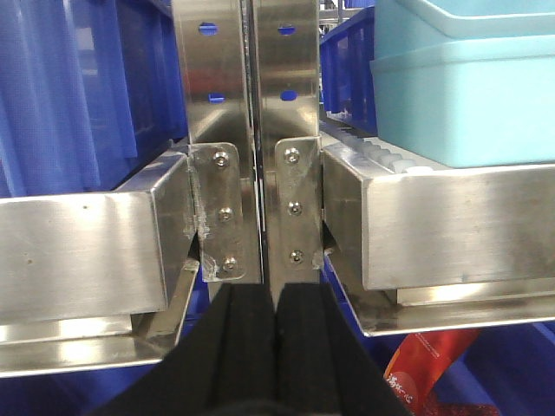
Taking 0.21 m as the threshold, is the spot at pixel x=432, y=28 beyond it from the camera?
Yes.
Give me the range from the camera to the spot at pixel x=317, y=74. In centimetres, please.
33.2 cm, roughly.
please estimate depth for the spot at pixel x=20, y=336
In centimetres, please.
27.1 cm, roughly.
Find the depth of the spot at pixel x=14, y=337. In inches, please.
10.7 in.
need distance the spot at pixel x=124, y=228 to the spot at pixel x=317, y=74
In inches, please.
Approximately 7.4 in.
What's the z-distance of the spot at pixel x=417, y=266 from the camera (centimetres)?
That's 24.9 cm.
